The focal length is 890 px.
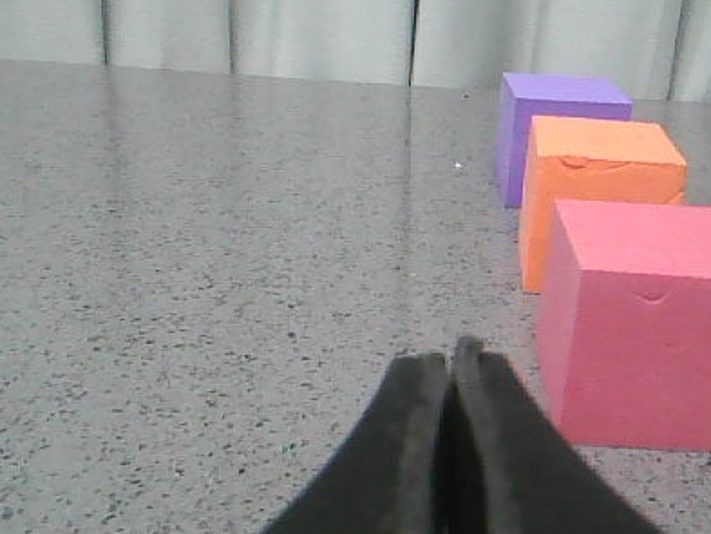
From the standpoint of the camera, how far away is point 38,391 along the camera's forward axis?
29.9 cm

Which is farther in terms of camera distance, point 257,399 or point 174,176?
point 174,176

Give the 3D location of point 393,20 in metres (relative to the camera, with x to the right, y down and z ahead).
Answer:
(0.029, -0.189, 0.676)

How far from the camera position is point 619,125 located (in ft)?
1.276

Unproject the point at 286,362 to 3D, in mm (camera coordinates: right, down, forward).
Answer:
(-24, 33, 318)

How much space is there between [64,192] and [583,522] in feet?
1.388

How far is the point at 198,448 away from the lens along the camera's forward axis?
10.79 inches

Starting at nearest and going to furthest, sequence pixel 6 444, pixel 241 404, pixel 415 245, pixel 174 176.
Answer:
1. pixel 6 444
2. pixel 241 404
3. pixel 415 245
4. pixel 174 176

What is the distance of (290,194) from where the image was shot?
18.47 inches

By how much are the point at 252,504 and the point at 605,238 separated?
13.1 cm

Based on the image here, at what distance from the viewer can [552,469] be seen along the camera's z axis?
82mm

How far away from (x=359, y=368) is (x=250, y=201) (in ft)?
0.543

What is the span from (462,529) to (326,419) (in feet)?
0.597

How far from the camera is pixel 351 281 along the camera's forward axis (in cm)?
37.7

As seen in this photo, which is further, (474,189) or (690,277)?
(474,189)

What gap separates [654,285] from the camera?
253 mm

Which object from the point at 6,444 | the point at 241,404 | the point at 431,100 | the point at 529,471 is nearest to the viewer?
the point at 529,471

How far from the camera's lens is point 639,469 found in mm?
268

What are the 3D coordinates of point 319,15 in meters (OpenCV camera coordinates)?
(-0.028, -0.193, 0.681)

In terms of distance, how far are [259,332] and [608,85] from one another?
0.250 metres

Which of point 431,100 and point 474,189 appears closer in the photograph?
point 474,189

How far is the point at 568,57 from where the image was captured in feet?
2.249

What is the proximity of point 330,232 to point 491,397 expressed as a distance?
0.329 meters
